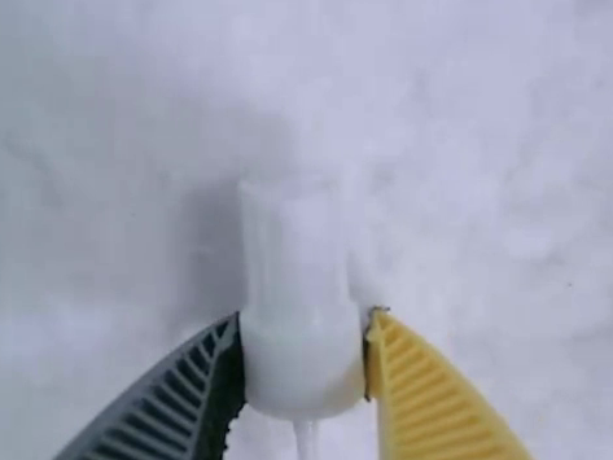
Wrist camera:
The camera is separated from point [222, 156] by 11.9 cm.
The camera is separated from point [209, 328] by 11.8 cm.
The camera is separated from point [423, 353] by 11.0 cm.
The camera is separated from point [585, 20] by 11.2 cm.
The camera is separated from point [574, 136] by 11.8 cm.
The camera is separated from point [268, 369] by 11.0 cm.
